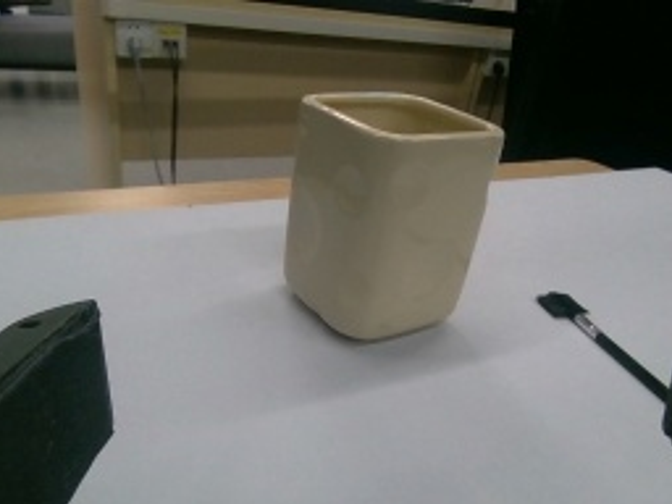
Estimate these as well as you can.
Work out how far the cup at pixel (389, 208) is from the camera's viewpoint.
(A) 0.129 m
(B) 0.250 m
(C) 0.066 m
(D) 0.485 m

(B)

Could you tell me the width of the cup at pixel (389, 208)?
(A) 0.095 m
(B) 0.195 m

(A)

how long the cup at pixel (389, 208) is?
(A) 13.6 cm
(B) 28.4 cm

(A)

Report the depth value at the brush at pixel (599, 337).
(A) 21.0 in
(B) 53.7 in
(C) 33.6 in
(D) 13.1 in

(D)

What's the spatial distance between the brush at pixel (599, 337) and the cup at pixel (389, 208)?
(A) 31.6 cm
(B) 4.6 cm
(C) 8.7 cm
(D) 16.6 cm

(D)

